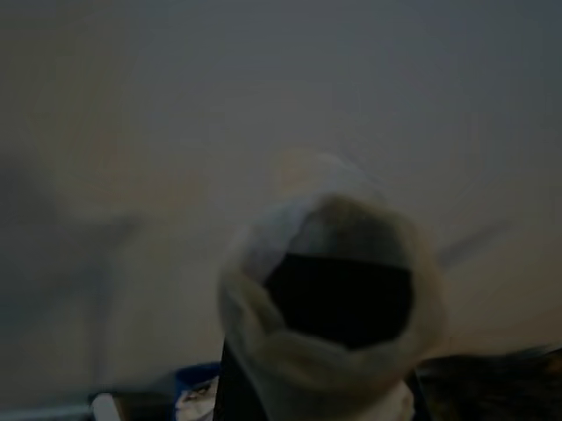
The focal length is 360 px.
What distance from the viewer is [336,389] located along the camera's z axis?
6.0cm

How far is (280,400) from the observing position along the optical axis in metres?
0.063

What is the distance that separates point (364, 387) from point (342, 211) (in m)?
0.050

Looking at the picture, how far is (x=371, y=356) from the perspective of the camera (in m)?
0.064

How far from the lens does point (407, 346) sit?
73mm

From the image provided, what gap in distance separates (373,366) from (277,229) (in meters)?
0.042

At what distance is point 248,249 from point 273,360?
32 millimetres

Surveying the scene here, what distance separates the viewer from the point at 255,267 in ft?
0.269

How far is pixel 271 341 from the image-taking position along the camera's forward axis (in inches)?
2.50

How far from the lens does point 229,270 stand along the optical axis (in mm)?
82

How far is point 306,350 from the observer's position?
62 mm

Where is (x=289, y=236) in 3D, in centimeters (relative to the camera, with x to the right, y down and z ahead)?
(0.1, 0.7, 8.9)

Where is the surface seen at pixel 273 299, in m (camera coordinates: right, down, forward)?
(-0.002, 0.018, 0.072)

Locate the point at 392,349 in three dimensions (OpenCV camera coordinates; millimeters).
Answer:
(21, 27, 68)

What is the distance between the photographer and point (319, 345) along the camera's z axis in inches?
2.42

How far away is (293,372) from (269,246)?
1.29 inches
